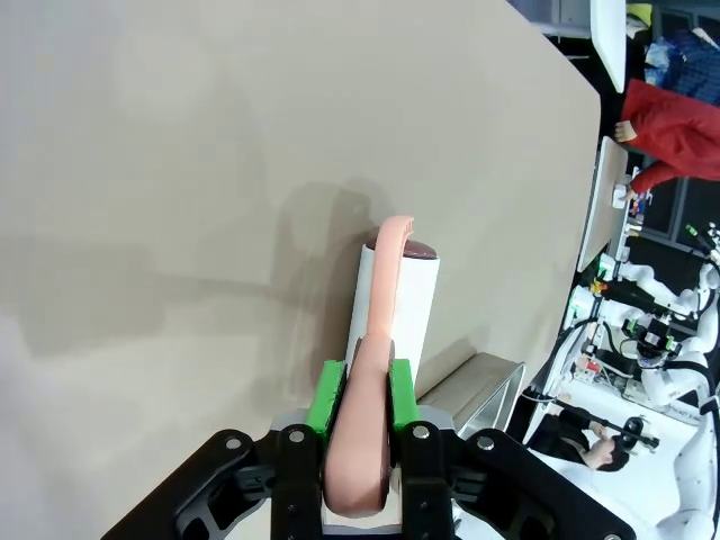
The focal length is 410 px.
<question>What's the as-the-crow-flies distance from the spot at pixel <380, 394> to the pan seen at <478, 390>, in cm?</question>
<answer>26.5</answer>
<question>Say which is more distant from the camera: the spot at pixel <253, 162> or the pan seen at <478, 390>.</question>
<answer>pan seen at <478, 390></answer>
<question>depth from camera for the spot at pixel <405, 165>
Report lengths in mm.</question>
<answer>242</answer>
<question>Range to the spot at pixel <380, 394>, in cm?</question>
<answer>13.2</answer>
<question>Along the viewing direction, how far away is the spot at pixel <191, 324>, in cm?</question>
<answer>16.2</answer>
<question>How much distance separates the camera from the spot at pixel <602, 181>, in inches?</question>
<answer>57.9</answer>
